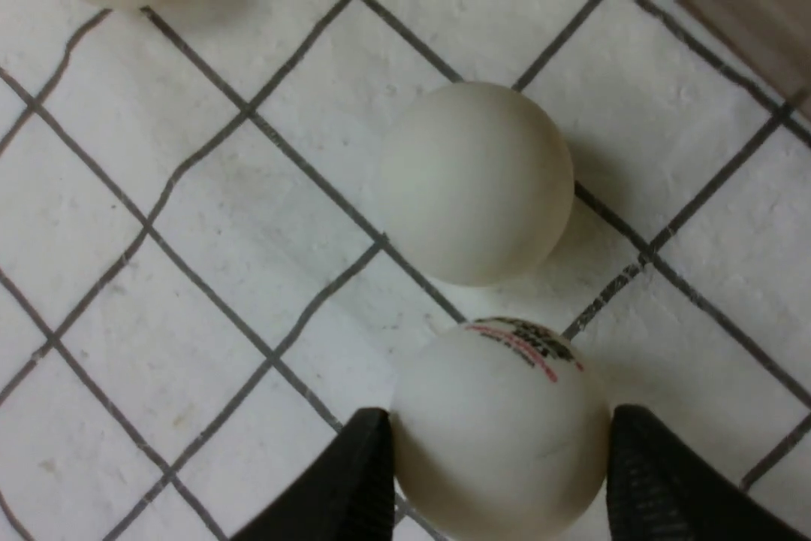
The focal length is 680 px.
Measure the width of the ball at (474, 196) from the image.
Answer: It measures about 37 mm.
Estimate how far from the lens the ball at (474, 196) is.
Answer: Around 123 mm.
